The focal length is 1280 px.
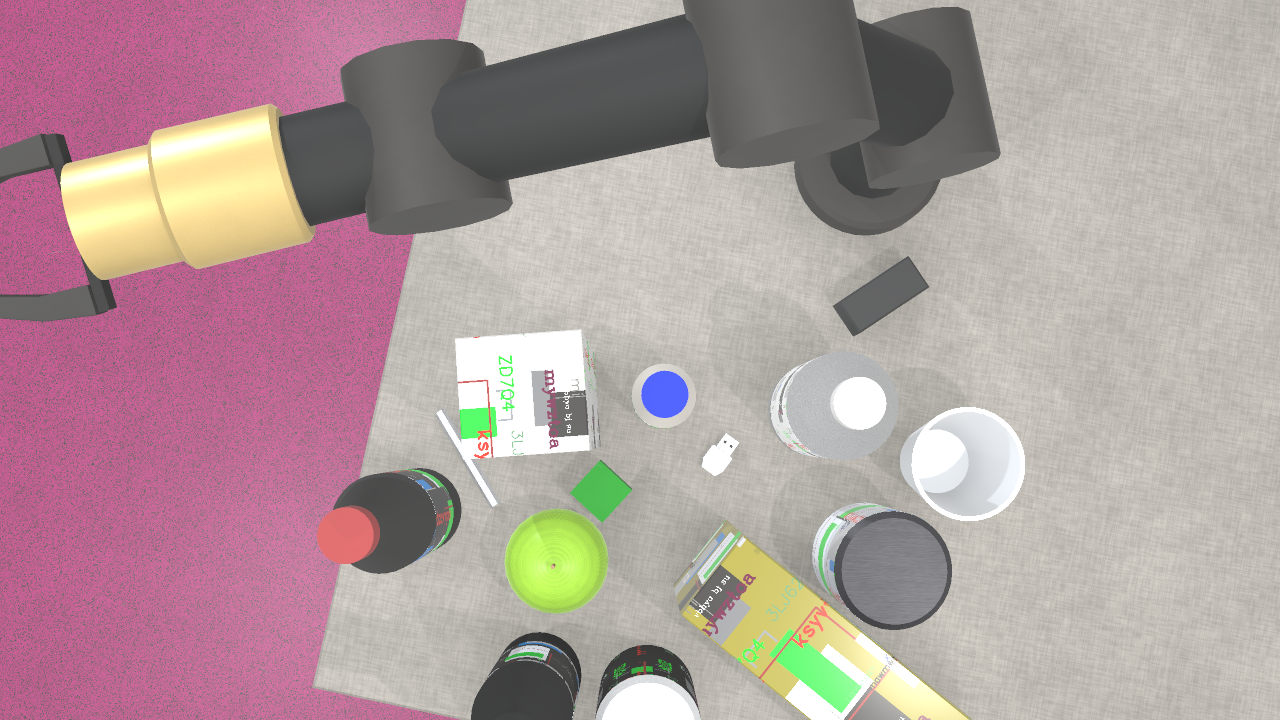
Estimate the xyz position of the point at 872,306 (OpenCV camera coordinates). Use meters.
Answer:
(0.161, -0.037, 0.891)

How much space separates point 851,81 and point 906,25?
0.170 m

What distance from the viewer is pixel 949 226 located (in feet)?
3.031

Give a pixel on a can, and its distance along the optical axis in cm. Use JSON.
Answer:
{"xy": [882, 565], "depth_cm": 80.0}

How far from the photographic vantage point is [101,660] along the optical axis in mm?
1551

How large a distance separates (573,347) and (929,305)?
0.328 m

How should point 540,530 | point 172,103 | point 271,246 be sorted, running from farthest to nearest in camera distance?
point 172,103, point 540,530, point 271,246

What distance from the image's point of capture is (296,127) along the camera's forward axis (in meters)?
0.652

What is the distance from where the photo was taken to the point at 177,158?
2.088 ft

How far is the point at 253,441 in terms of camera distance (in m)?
1.567

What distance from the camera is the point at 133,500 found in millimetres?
1562

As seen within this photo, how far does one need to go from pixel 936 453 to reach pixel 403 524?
1.267 feet

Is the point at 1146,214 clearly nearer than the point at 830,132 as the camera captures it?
No

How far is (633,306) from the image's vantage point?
920 mm

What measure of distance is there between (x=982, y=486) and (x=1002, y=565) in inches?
2.96

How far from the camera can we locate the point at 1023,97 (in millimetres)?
929

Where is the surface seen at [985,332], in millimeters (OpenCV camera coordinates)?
(247, -20, 919)

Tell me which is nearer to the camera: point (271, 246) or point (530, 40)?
point (271, 246)
